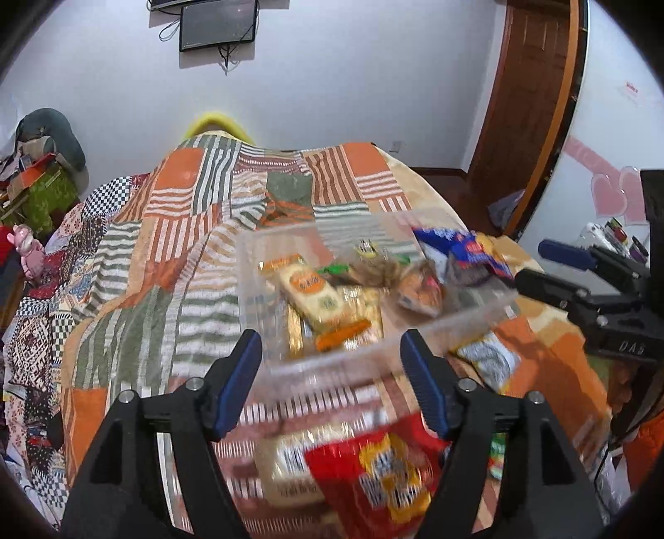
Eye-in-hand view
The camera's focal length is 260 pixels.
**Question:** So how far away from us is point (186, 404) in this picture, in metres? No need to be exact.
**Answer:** About 0.06 m

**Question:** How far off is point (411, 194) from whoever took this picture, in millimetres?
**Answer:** About 584 mm

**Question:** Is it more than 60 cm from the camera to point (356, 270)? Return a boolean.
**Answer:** False

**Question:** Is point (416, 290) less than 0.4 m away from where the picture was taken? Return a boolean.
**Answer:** True

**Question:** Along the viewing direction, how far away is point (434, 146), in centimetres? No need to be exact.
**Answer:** About 186 cm

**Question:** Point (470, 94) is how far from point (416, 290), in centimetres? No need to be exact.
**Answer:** About 223 cm

